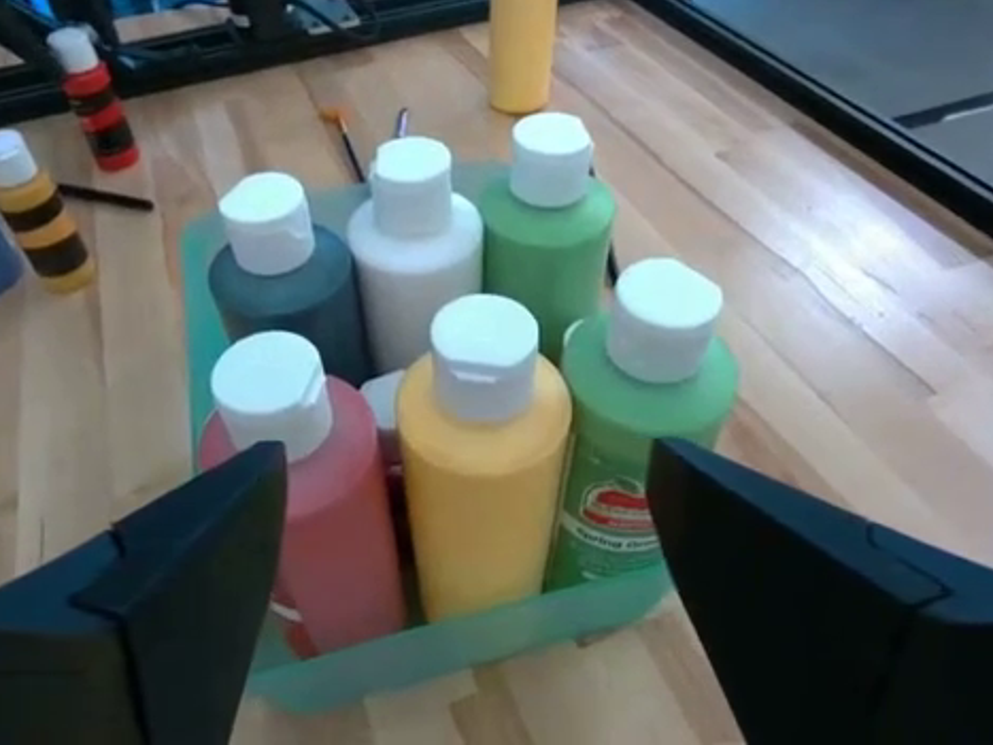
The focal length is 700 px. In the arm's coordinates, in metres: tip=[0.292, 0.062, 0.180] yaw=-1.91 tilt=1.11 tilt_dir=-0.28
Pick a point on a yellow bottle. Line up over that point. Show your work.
Yellow bottle: pixel (481, 390)
Where the gripper would land: below the image
Gap right in the image ≈ -0.001 m
Gap up in the image ≈ 0.050 m
Image right, in the arm's axes = (cos(yaw), sin(yaw)) = (cos(-1.91), sin(-1.91)) = (-0.333, -0.943)
Image up, in the arm's axes = (-sin(yaw), cos(yaw)) = (0.943, -0.333)
Move = gap right × image right + gap up × image up = -0.001 × (-0.333, -0.943) + 0.050 × (0.943, -0.333) = (0.047, -0.016) m
New position = tip + move = (0.292, 0.062) + (0.047, -0.016) = (0.339, 0.046) m
Distance to move = √(0.047² + (-0.016)²) = 0.050 m
Lined up before moving (within 0.02 m)? 0.050 ≥ 0.02, so no
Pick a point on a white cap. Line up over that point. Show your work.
White cap: pixel (268, 384)
Where the gripper would land: below the image
Gap right in the image ≈ -0.050 m
Gap up in the image ≈ 0.046 m
Image right, in the arm's axes = (cos(yaw), sin(yaw)) = (cos(-1.91), sin(-1.91)) = (-0.333, -0.943)
Image up, in the arm's axes = (-sin(yaw), cos(yaw)) = (0.943, -0.333)
Move = gap right × image right + gap up × image up = -0.050 × (-0.333, -0.943) + 0.046 × (0.943, -0.333) = (0.060, 0.032) m
New position = tip + move = (0.292, 0.062) + (0.060, 0.032) = (0.352, 0.094) m
Distance to move = √(0.060² + 0.032²) = 0.068 m
Lined up before moving (within 0.02 m)? 0.068 ≥ 0.02, so no
